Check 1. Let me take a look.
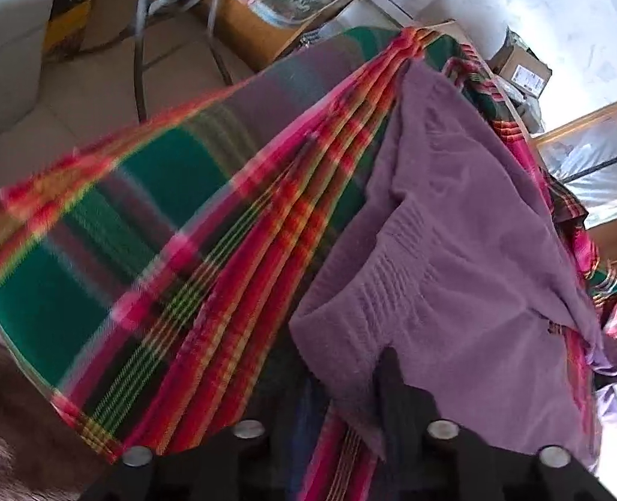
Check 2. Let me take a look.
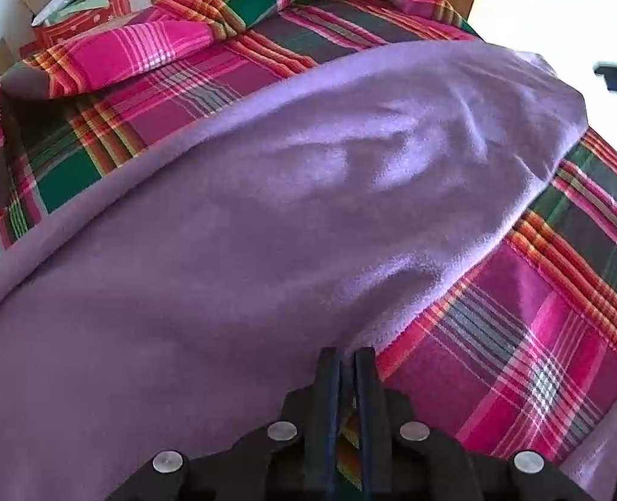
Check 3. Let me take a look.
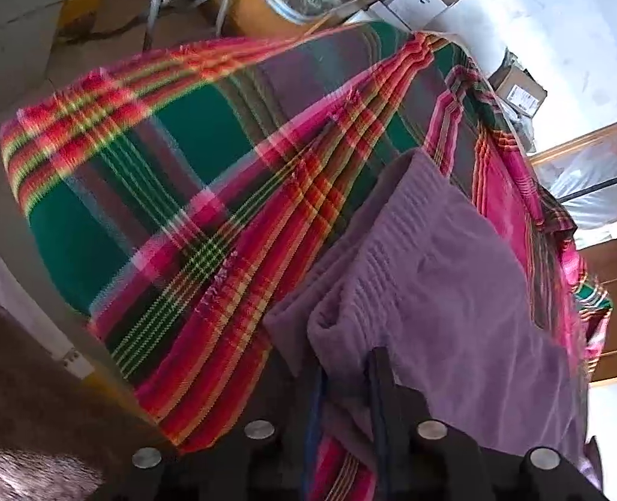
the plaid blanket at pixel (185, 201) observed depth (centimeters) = 12.7
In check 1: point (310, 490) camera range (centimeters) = 13.1
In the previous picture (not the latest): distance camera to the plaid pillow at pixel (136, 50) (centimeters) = 20.5
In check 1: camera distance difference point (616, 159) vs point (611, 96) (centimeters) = 38.8
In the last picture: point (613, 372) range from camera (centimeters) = 108.6
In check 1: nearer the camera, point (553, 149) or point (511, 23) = point (511, 23)
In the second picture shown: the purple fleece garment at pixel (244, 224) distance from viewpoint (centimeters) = 15.7
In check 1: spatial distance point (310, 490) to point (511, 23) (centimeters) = 163.1
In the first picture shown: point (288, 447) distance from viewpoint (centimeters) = 7.9
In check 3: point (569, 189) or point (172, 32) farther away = point (569, 189)
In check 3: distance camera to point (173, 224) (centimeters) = 12.2
